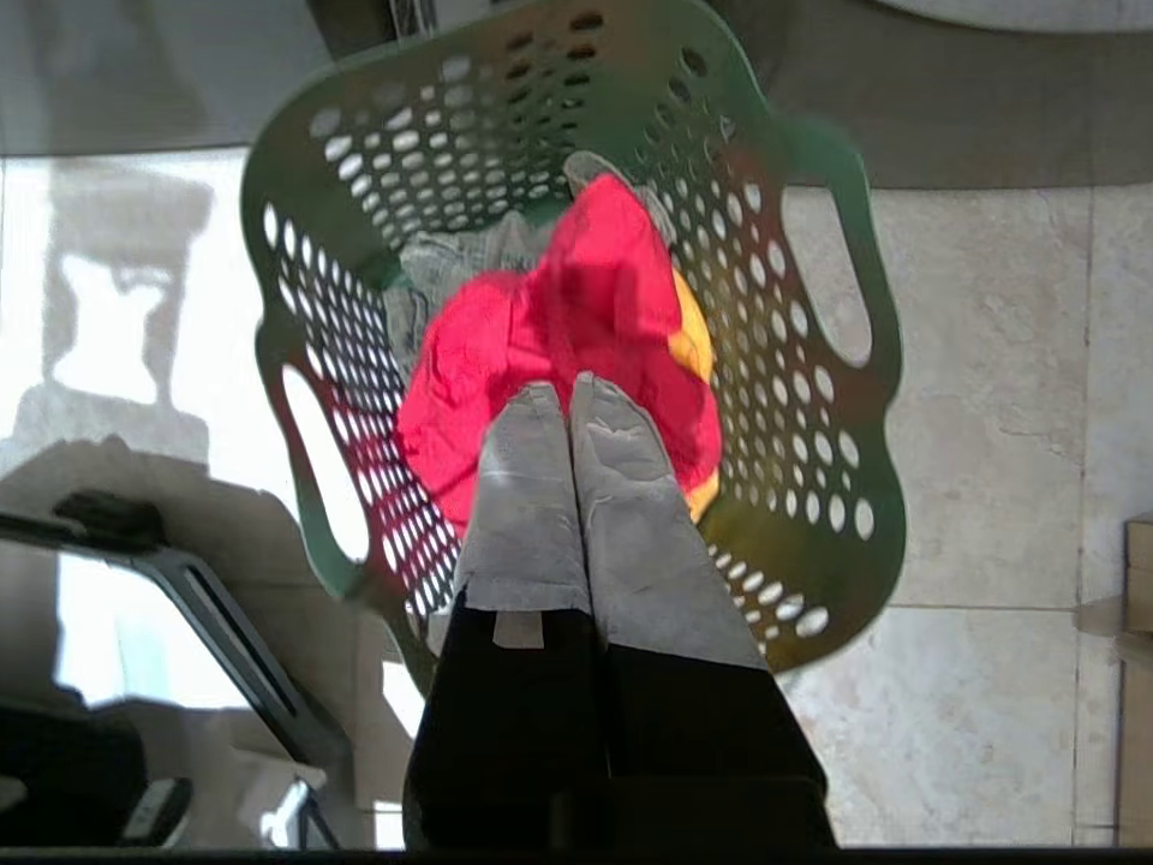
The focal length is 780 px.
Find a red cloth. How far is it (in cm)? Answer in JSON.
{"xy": [554, 322], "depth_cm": 50.5}
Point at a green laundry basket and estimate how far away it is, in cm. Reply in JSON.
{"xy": [420, 145], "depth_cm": 51.6}
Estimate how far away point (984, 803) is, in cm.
74.2
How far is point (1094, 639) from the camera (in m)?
0.742
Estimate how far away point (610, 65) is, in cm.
47.5
